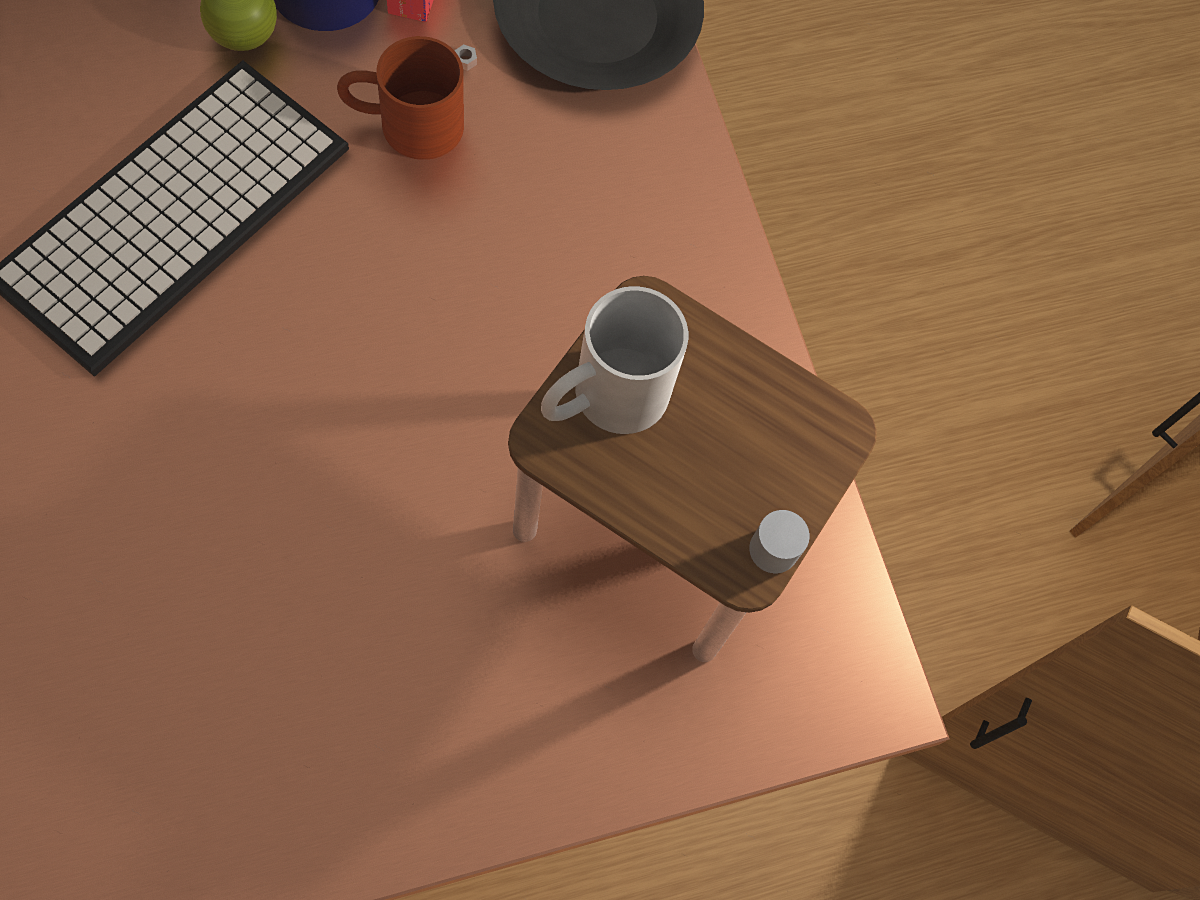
How far back from the lens is the keyboard @ (167, 216) (meters)?

1.178 meters

Say how far the mug @ (416, 83) is from the point at (51, 290). Use meters.

0.367 meters

How far away from the viewer does the cylinder @ (779, 541) sit (meters)?

0.898 meters

The mug @ (416, 83) — depth (meters)?

1.247 meters

Now determine: the point at (888, 427) or the point at (379, 683), which is farther from the camera?

the point at (888, 427)

